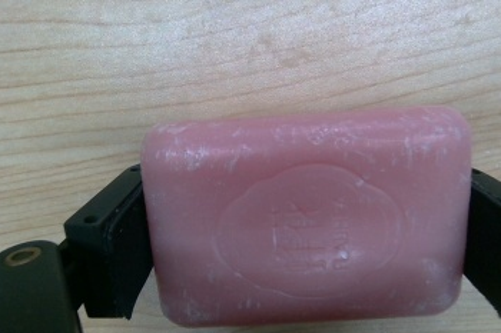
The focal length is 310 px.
the pink soap bar at (307, 206) end-to-end length = 74 mm
the pink soap bar at (307, 206) width estimate = 49 mm
